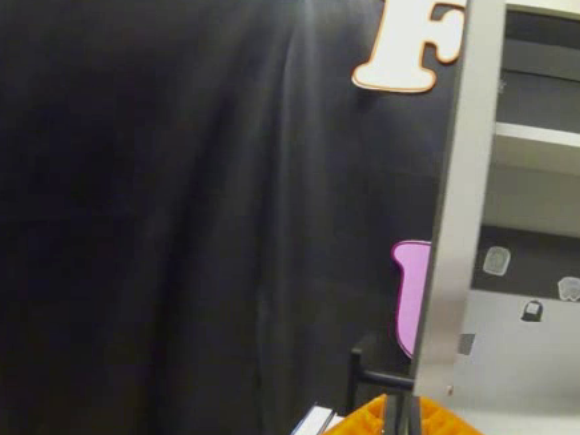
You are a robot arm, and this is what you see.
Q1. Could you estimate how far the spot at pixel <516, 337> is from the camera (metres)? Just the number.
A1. 0.609

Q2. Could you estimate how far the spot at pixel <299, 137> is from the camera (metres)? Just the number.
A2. 0.873

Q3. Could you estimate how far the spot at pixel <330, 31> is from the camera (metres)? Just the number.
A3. 0.857

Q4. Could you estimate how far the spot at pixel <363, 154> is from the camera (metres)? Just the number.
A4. 0.813

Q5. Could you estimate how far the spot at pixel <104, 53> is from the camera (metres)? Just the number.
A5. 0.434

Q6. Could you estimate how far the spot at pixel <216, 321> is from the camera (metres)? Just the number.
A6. 0.799

